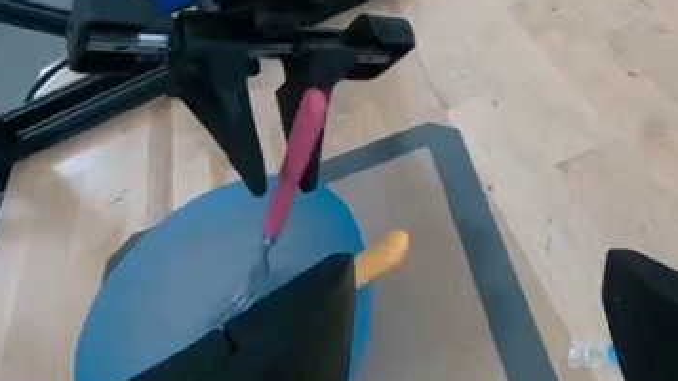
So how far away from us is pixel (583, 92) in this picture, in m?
0.430

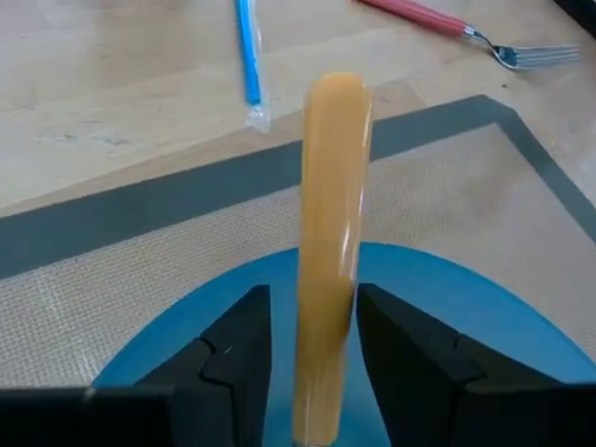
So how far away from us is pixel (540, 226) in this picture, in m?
0.261

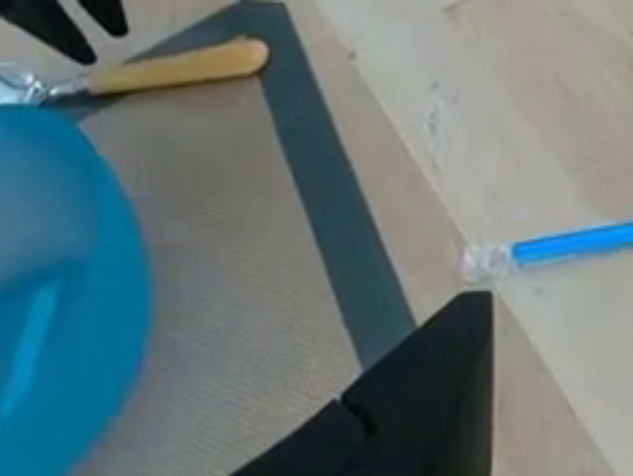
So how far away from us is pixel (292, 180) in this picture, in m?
0.383

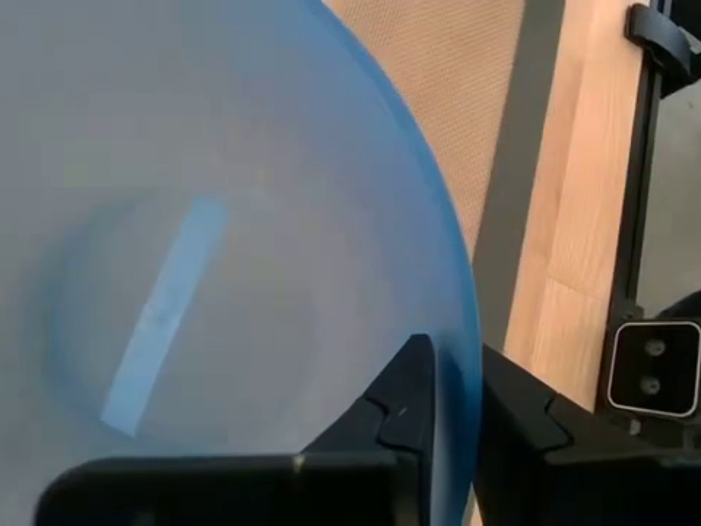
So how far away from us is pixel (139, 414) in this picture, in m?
0.168

